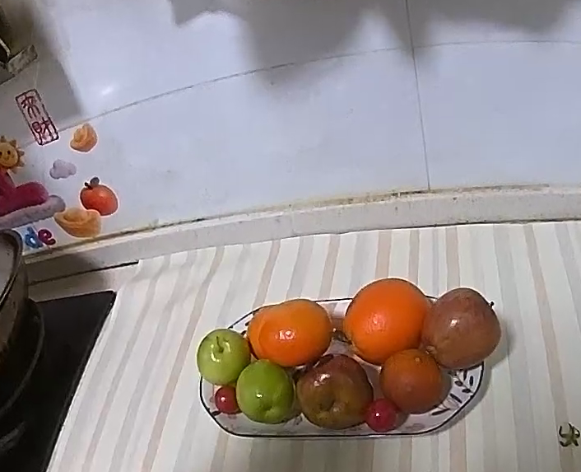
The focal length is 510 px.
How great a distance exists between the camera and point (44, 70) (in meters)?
0.56

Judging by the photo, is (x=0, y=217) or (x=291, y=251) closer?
(x=291, y=251)

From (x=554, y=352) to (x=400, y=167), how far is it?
27.5 cm

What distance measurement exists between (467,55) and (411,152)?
0.14 meters

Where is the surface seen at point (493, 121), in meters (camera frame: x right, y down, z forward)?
(0.214, -0.133, 0.521)

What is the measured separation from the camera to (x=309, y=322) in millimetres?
428

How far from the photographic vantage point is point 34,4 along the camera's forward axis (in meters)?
0.50

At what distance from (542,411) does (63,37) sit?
647 millimetres

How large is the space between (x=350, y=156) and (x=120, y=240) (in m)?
0.36

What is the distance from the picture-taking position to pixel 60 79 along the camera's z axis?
0.57 metres

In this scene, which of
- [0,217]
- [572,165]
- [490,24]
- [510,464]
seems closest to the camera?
[510,464]

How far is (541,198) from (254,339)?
37.1 cm

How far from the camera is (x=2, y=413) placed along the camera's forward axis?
0.52 meters

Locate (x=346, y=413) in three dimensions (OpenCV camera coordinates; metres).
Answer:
(0.044, 0.145, 0.398)

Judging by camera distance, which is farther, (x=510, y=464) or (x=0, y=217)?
(x=0, y=217)

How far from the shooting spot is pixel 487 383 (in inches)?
16.81

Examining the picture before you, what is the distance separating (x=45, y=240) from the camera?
30.15 inches

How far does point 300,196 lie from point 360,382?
0.29 m

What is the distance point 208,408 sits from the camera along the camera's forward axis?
0.46m

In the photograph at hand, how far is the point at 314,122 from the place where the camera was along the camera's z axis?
567 millimetres

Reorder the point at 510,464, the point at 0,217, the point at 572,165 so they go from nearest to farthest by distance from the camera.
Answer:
the point at 510,464 → the point at 572,165 → the point at 0,217

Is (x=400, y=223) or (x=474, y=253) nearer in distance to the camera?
(x=474, y=253)

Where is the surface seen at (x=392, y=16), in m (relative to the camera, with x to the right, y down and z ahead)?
(0.088, -0.223, 0.469)
